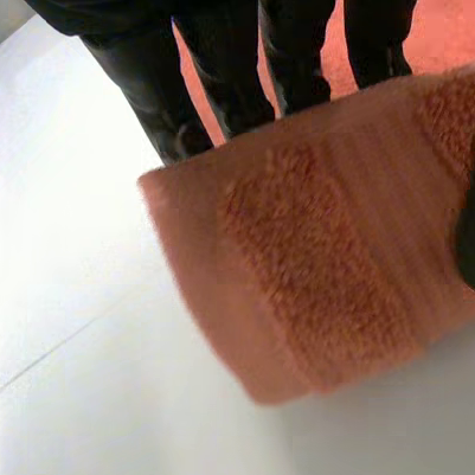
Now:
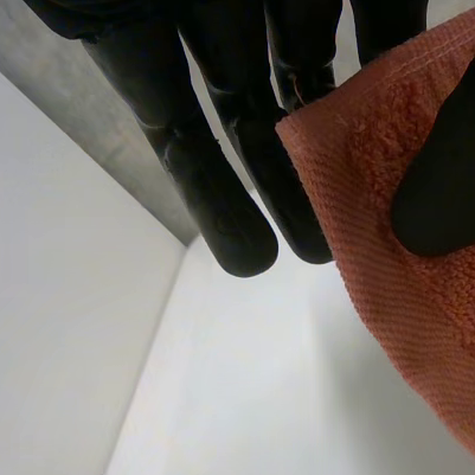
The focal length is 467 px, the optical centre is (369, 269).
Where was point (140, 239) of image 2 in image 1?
out of view
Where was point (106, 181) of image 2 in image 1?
out of view
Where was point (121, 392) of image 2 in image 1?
out of view
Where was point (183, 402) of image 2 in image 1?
[9, 196]
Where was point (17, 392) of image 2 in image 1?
out of view
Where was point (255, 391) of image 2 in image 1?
[77, 174]
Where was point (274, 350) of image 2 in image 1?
[90, 143]
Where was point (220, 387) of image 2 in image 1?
[45, 178]
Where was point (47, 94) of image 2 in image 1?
out of view
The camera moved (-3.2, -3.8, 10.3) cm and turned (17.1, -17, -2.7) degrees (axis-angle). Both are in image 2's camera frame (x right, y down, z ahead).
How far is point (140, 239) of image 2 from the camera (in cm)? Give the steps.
Same point in image 1: out of view, so can't triangulate
Depth ≈ 51.8 cm
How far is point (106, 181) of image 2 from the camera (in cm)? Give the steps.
Same point in image 1: out of view, so can't triangulate
Depth ≈ 53.8 cm
